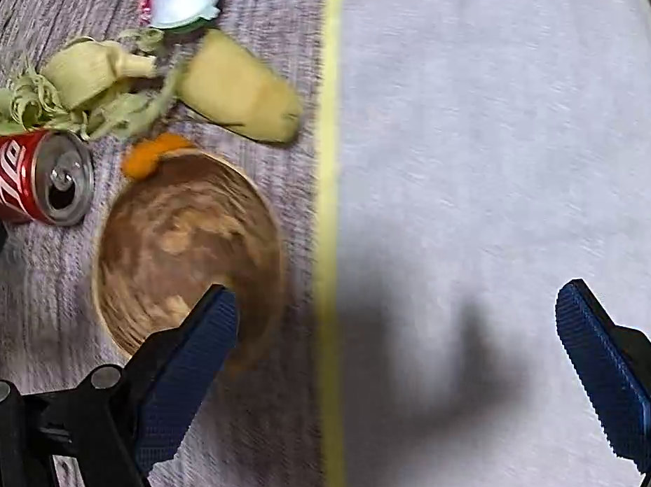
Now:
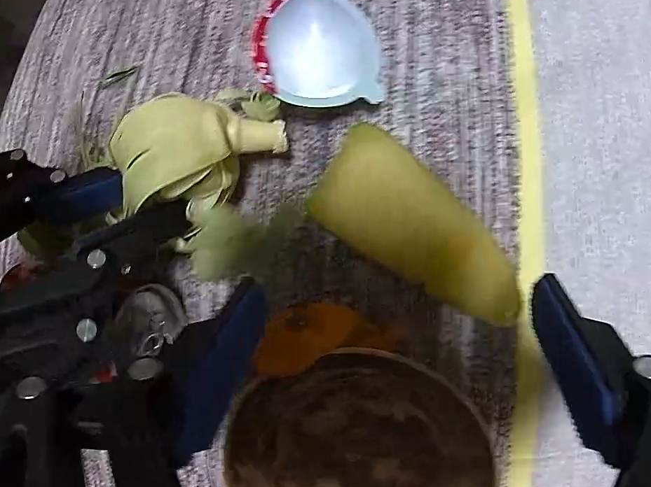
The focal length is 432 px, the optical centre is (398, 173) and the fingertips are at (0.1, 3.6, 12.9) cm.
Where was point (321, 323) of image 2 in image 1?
[166, 139]
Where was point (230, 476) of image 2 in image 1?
[98, 274]
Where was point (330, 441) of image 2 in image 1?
[177, 260]
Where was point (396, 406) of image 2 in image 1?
[223, 222]
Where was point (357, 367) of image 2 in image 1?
[191, 179]
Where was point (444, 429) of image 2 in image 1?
[257, 239]
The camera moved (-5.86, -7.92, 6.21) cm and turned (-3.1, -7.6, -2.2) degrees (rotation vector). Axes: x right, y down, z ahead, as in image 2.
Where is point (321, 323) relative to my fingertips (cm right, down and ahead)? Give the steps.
In image 1: (166, 139)
Lens distortion: significant, but it mostly cancels in the depth
Corrected for the turn = (166, 139) rotated by (3.1, 7.6, 2.2) degrees = (236, 111)
Parallax in y = 111 - 323 = -212 px
Pixels from centre = 111 - 173 = -62 px
Depth = (focal length * move down - pixels from centre * move ahead) / parallax = (432 * (-7.92) - (-62) * 6.21) / (-212) = (-3421.44 - (-385.02)) / (-212) = -3036.42 / (-212) = 14.3 cm
Right of the camera: about -2.7 cm
Down from the camera: about 5.3 cm
From the fingertips = (right, down, depth) - fingertips = (-2.7, 5.3, 14.3) - (0.1, 3.6, 12.9) = (-2.8, 1.7, 1.4) cm
Between the fingers? no
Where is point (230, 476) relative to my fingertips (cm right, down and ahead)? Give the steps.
In image 1: (98, 274)
Lens distortion: too large to triangulate
Depth: about 12.2 cm
Right of the camera: about -6.2 cm
Down from the camera: about 11.3 cm
From the fingertips = (right, down, depth) - fingertips = (-6.2, 11.3, 12.2) - (0.1, 3.6, 12.9) = (-6.3, 7.7, -0.7) cm
Between the fingers? no
